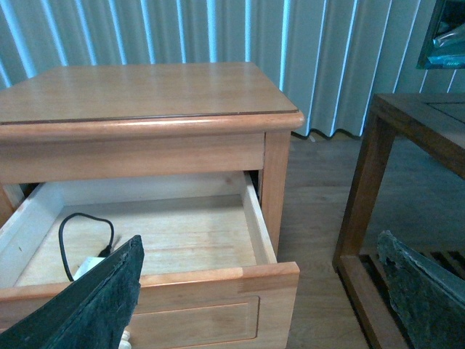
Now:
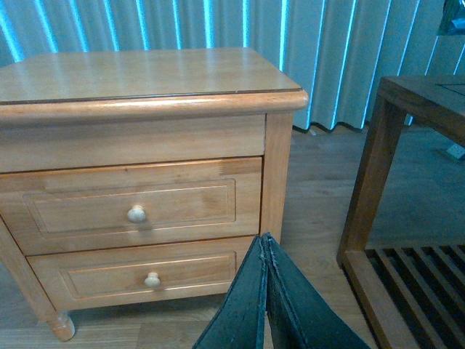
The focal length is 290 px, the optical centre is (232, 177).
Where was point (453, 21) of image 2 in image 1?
[429, 58]
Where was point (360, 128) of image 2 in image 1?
[359, 135]
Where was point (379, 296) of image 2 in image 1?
[371, 300]
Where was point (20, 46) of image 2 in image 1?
[29, 53]
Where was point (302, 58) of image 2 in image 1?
[302, 66]
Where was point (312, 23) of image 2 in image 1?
[312, 33]
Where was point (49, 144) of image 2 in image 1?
[66, 158]
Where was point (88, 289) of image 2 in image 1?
hidden
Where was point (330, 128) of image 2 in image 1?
[330, 135]
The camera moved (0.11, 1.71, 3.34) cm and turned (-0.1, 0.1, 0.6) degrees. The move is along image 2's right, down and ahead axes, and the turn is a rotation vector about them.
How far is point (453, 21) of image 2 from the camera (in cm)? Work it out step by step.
Same point in image 1: (429, 58)
Lens distortion: small
Without the rotation = (429, 58) rotated by (0.1, -0.1, -0.6) degrees = (427, 55)
Shift in y = 55 - 21 = 34 px
Pixels from centre = 55 - 177 = -122 px
Depth = (focal length * move down - pixels from centre * move ahead) / shift = (290 * 1.71 - (-122) * 3.34) / 34 = (495.9 - (-407.48)) / 34 = 903.38 / 34 = 26.6 cm
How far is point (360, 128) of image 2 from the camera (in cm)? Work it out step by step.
Same point in image 1: (359, 135)
Lens distortion: small
Without the rotation = (359, 135) rotated by (0.1, -0.1, -0.6) degrees = (358, 133)
Shift in y = 133 - 128 = 5 px, too small to triangulate
Estimated depth: about 139.4 cm
